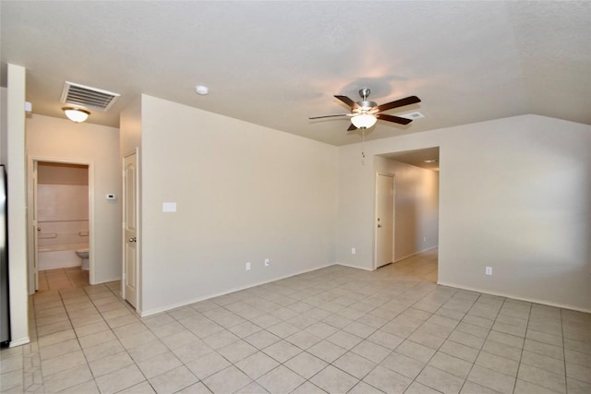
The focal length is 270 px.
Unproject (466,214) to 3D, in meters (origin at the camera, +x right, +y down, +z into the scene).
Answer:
(2.85, 0.29, 4.53)

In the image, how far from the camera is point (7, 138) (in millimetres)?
2688

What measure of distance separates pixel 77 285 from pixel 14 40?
13.1 ft

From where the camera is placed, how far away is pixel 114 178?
197 inches

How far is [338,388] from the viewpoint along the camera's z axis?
2125 millimetres

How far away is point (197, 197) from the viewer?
12.8 feet

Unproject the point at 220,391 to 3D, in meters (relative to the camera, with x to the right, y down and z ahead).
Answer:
(-0.57, 1.49, 2.08)

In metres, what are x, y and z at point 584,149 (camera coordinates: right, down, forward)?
(3.87, -0.63, 3.64)

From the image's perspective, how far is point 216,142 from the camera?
162 inches

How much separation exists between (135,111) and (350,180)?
4.25 meters

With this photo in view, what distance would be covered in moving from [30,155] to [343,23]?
5052 mm

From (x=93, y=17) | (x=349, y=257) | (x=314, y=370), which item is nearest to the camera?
(x=93, y=17)

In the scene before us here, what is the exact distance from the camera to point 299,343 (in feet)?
9.11

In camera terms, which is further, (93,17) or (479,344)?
(479,344)

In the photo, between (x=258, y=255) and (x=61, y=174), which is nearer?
(x=258, y=255)

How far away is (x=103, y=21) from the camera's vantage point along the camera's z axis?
197 cm

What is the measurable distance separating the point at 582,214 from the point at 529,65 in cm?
258

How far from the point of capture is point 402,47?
87.4 inches

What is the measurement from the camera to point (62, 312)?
3.53 m

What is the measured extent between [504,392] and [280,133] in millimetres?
4430

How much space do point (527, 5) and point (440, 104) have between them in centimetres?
192

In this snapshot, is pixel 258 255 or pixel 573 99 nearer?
pixel 573 99

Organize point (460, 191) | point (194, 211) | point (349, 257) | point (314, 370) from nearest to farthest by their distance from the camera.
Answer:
point (314, 370), point (194, 211), point (460, 191), point (349, 257)
